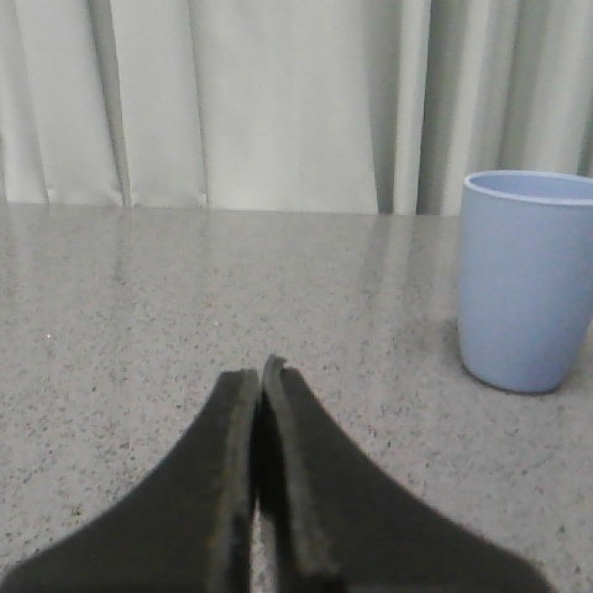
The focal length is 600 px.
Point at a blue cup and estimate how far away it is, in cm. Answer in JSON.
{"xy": [538, 231], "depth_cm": 28.4}
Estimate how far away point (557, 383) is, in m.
0.33
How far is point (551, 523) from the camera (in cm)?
23.5
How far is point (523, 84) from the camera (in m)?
0.68
